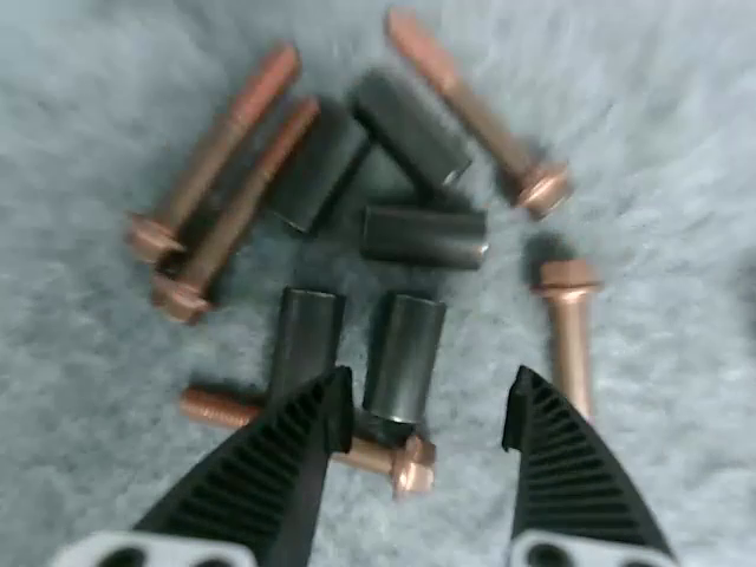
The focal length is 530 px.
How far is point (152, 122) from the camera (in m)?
0.161
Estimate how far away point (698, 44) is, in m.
0.164
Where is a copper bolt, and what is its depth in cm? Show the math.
Location: (154, 233)
Edges: (136, 255), (299, 64)
Size in the image = √((299 − 136)² + (255 − 64)²) = 251 px
Real size ≈ 7.2 cm
Depth = focal length × real size ÷ size in the image = 530 × 7.2 ÷ 251 = 15.2 cm
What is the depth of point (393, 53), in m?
0.163
